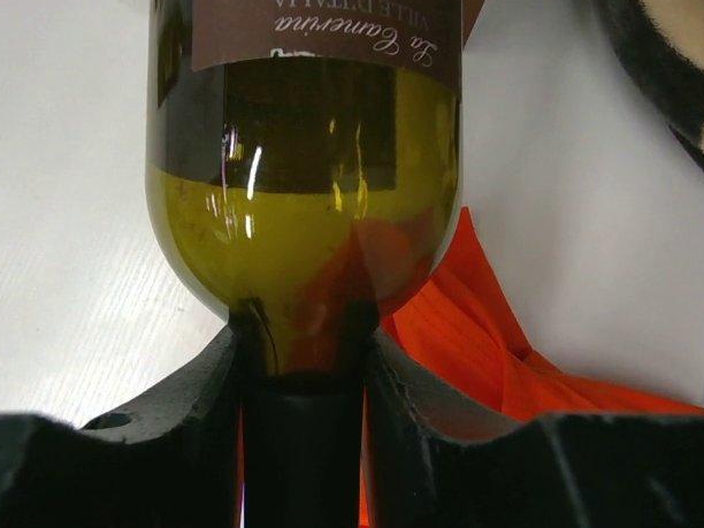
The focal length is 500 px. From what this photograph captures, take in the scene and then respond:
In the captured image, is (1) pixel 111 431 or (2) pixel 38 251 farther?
(2) pixel 38 251

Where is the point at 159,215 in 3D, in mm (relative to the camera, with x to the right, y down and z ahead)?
(-42, -10, 105)

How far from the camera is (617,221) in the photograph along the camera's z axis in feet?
0.986

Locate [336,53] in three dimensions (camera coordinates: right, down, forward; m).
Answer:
(-0.003, -0.037, 0.088)

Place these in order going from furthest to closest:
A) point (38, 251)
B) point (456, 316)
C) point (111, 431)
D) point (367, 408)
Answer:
point (38, 251), point (456, 316), point (367, 408), point (111, 431)

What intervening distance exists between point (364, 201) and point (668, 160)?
0.285 meters

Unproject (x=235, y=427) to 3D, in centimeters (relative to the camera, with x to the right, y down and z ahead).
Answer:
(-2.5, 3.5, 10.5)

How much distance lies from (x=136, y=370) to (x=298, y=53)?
0.815 feet

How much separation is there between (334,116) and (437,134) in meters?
0.024

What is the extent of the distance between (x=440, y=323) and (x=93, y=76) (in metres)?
0.264

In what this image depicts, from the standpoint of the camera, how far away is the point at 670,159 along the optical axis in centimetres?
30.6

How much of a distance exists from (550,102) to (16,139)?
332 mm

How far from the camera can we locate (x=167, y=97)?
9.8 centimetres

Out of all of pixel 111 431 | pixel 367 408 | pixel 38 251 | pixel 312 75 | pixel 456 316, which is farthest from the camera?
pixel 38 251

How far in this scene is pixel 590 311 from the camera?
0.962ft

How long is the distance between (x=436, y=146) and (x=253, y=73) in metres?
0.038

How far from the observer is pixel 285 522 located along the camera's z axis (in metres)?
0.104

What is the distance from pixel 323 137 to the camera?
8.9 centimetres

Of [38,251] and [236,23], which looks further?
[38,251]

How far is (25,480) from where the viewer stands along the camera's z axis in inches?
1.32

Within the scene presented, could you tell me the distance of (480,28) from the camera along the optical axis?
31.4 centimetres

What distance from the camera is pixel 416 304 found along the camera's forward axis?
0.734 feet

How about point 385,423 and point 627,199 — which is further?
point 627,199
